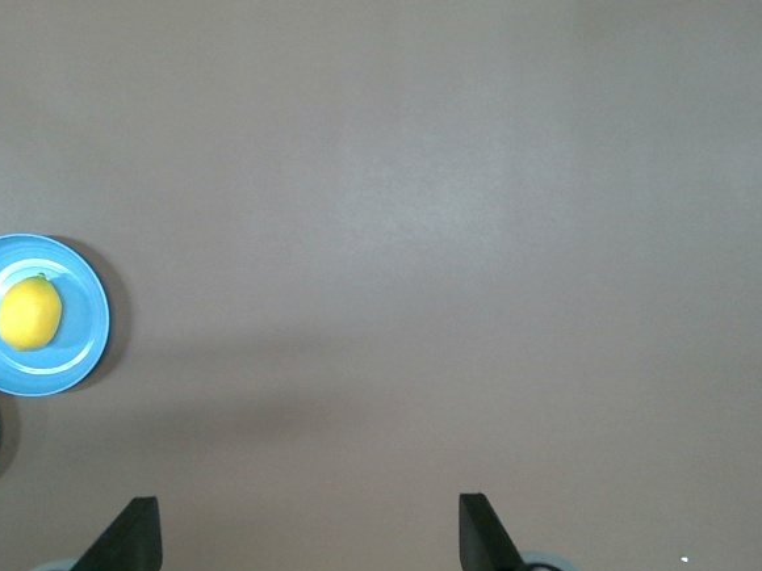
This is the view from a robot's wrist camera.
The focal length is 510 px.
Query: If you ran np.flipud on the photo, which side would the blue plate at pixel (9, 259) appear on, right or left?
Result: Left
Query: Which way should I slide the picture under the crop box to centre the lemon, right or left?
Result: Right
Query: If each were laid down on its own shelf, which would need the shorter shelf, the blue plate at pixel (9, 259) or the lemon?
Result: The lemon
